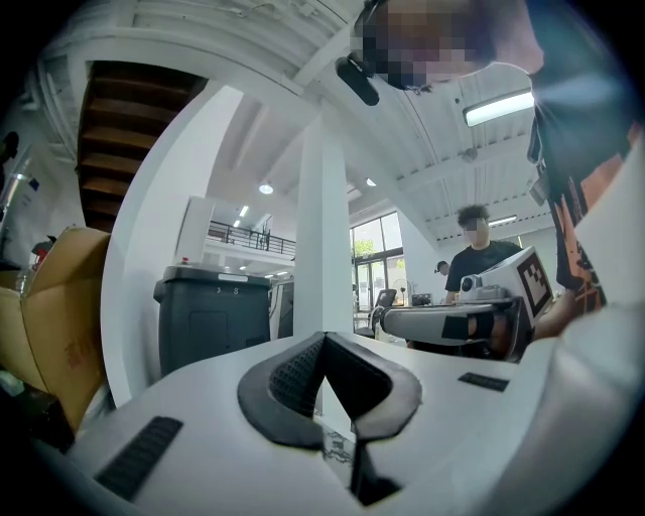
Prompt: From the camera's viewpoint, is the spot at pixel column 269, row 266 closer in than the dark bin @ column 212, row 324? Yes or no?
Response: no

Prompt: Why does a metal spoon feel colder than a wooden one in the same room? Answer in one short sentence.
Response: Metal conducts heat away from your hand faster than wood does.

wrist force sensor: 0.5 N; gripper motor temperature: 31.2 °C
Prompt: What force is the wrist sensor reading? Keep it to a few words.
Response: 0.5 N

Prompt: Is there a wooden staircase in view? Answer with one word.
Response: Yes

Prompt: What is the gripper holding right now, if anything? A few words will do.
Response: Nothing, it's empty

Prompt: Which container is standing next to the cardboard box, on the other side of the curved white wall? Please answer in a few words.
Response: A dark lidded bin

